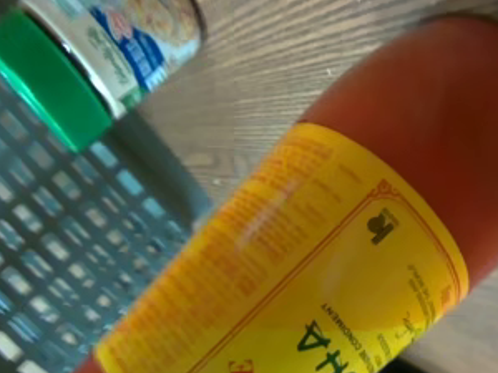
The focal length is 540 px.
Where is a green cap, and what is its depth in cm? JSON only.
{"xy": [29, 57], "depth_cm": 21.9}
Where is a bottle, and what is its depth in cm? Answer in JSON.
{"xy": [397, 193], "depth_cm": 10.7}
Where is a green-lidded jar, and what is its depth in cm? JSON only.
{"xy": [98, 33], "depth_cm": 22.6}
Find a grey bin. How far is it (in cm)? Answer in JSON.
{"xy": [7, 234], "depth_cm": 48.7}
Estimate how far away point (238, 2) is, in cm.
21.6
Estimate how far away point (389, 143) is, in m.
0.109
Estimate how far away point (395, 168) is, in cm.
10.8
